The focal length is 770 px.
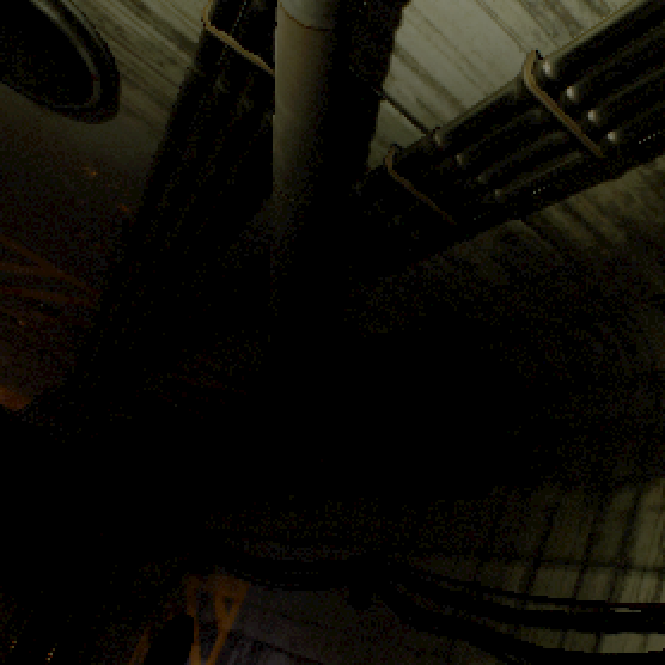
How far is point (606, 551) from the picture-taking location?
11.1ft

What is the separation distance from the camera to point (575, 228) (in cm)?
324

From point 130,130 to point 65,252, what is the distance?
2.09 meters

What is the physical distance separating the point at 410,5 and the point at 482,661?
2.96m

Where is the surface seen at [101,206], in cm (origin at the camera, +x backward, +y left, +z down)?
(-506, 134, -72)

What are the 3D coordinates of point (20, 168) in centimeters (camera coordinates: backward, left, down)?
(-508, 180, -93)

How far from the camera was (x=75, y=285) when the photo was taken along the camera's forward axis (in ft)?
21.5

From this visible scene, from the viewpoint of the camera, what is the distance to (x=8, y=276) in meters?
7.02

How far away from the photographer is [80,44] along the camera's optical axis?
3.55 metres

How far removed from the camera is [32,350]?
8999 mm

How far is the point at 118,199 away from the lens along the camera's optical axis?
4.88 metres

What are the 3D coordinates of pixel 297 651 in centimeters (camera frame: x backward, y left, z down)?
(-522, 22, 226)

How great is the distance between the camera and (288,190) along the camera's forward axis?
11.3 ft

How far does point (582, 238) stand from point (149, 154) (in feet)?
7.48

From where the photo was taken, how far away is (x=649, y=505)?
3.31m
